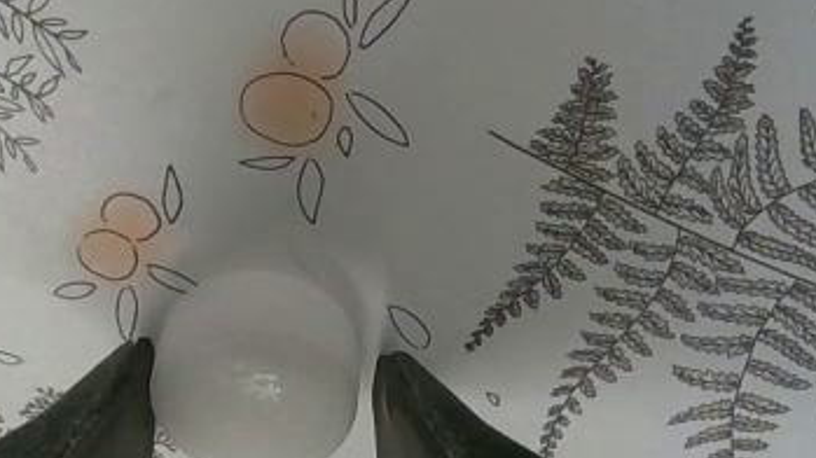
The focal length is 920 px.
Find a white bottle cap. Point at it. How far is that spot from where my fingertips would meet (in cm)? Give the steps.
Where the fingertips would meet: at (262, 367), depth ≈ 14.9 cm
White bottle cap: at (258, 365), depth ≈ 13.6 cm
Ahead = object depth − fingertip depth = 13.6 − 14.9 = -1.3 cm
Right of the fingertips ≈ 0.0 cm
Down from the fingertips ≈ -0.2 cm
Total distance = √(ahead² + right² + down²) = √((-1.3)² + 0.0² + (-0.2)²) = 1.3 cm
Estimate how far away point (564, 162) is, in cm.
12.9
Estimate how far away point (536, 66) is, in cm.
12.2
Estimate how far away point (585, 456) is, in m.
0.16
